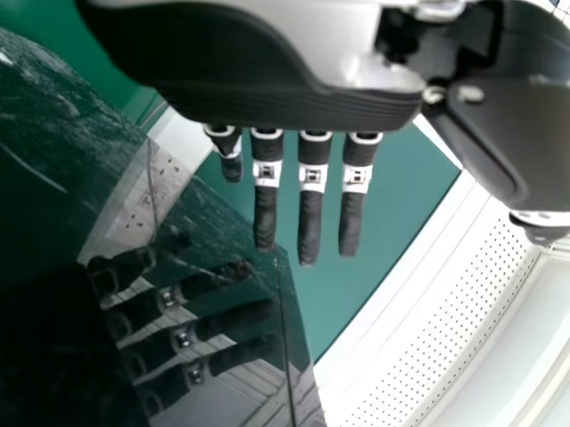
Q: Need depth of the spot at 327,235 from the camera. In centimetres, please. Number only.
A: 74.5
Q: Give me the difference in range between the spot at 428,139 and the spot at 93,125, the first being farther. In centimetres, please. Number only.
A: 54.7
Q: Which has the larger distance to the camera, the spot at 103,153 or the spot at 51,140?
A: spot at 103,153
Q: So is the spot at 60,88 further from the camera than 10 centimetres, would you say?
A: yes
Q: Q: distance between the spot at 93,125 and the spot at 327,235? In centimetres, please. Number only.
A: 57.7
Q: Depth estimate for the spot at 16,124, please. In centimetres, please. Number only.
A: 13.3
